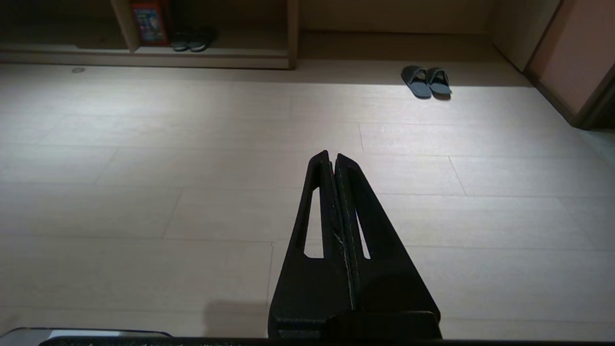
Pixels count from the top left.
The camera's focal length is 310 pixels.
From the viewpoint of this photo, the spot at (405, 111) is 135.7cm away.
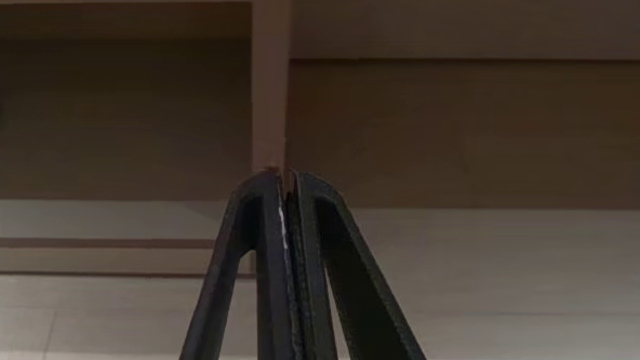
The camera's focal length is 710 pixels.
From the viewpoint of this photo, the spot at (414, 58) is 136.0cm away.
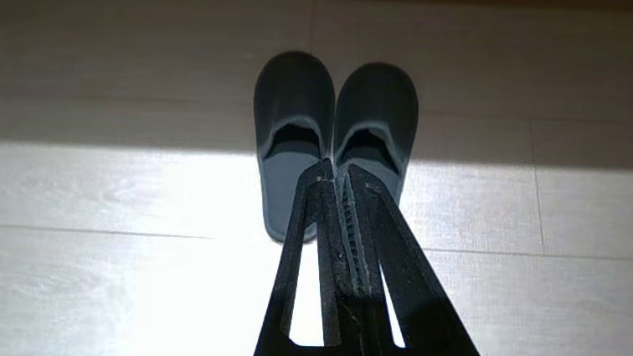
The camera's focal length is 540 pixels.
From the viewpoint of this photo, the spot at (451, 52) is 80.0cm away.
